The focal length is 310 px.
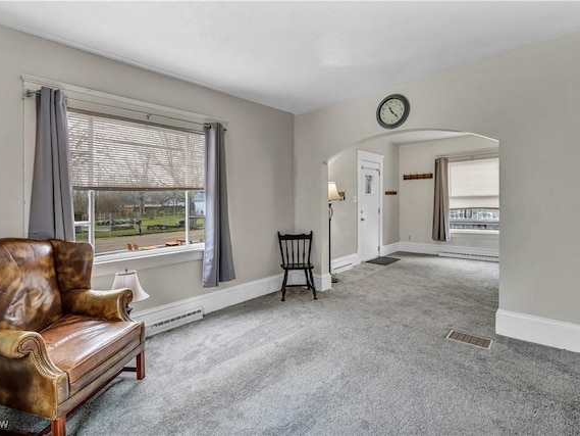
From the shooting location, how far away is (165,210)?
322cm

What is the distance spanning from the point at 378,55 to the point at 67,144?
2795 millimetres

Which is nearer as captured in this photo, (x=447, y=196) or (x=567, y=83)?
(x=567, y=83)

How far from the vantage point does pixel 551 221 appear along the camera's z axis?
8.95 feet

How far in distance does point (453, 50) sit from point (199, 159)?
8.89 ft

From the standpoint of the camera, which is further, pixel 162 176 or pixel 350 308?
pixel 350 308

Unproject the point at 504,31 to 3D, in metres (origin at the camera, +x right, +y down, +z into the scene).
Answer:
(1.71, -1.50, 2.52)

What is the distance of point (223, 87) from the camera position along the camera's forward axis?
3.50m

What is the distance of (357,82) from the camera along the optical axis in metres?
3.46

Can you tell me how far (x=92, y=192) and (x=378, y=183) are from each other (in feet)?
18.5

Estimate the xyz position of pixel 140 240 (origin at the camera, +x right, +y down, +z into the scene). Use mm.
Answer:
(-1532, 230, 3054)

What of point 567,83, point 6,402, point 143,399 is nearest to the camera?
point 6,402

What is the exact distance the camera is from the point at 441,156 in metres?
6.85

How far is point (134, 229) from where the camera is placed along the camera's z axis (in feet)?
9.84

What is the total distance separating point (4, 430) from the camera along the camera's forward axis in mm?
1655

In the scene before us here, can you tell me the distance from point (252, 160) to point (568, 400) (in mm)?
3563

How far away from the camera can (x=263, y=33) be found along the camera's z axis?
2394 mm

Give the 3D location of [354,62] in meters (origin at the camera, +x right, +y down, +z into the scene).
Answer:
(0.62, -1.50, 2.98)

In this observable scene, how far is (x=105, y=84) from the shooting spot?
2709 mm

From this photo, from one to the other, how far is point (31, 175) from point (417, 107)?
369cm

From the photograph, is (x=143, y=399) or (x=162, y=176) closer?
(x=143, y=399)

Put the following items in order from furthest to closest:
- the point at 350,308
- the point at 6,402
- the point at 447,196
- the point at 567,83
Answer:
the point at 447,196
the point at 350,308
the point at 567,83
the point at 6,402

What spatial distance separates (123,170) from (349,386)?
8.62 ft
